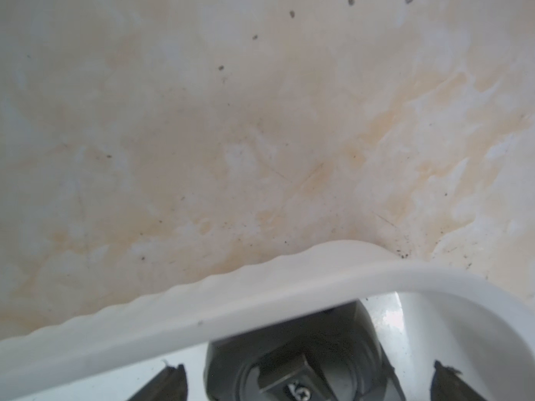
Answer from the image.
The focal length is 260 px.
Give the lateral move that would center the gripper on the dark tape measure at x=303, y=391. In meters, please. Positive means right. 0.002
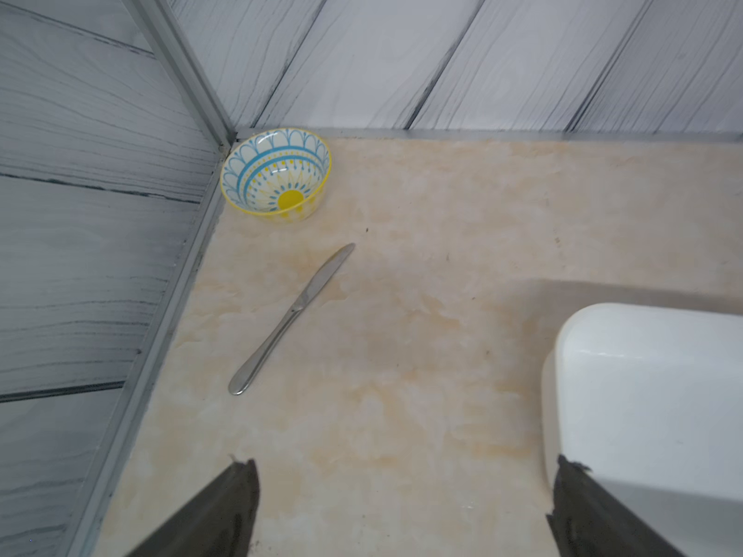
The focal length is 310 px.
Give the lateral move that would center the gripper on the table knife at x=292, y=319. In meters, please. Use signs: + is right. -0.101
